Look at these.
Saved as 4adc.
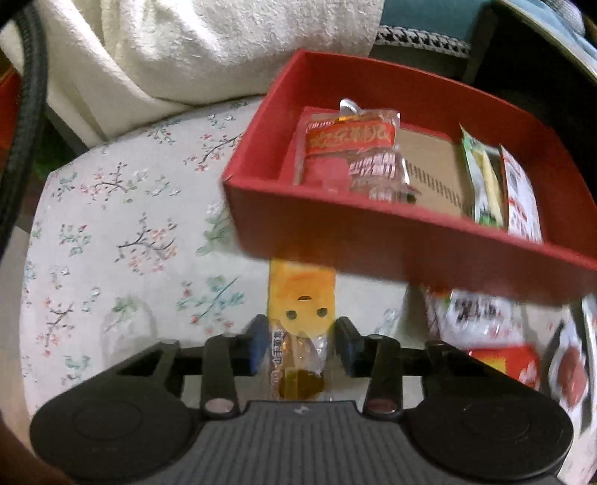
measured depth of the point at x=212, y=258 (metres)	0.179
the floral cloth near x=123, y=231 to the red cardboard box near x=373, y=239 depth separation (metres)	0.051
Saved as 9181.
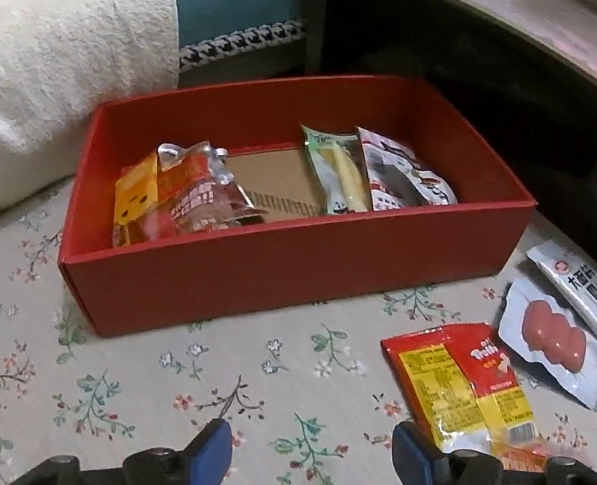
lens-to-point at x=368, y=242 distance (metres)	0.245
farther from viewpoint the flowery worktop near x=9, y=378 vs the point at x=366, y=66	point at x=366, y=66
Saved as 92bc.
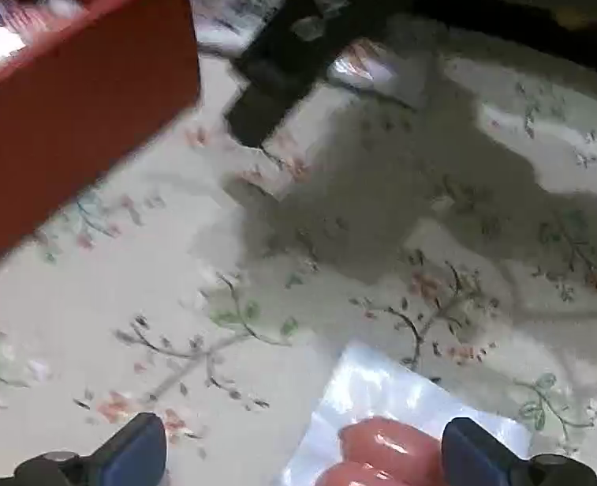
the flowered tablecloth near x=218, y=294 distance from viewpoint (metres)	0.218
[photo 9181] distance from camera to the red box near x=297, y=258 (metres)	0.241
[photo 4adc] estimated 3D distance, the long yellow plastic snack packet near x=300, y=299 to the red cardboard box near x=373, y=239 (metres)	0.050
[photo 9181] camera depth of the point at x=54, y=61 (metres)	0.274
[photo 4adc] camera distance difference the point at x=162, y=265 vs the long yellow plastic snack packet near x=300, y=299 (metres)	0.028
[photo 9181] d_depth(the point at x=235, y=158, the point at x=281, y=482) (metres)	0.176
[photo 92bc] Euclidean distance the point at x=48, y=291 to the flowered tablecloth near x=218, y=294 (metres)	0.067
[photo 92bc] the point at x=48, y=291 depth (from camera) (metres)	0.212
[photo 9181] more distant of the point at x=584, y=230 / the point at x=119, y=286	point at x=584, y=230
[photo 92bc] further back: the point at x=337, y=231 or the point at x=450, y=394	point at x=337, y=231
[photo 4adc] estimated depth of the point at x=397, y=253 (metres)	0.143
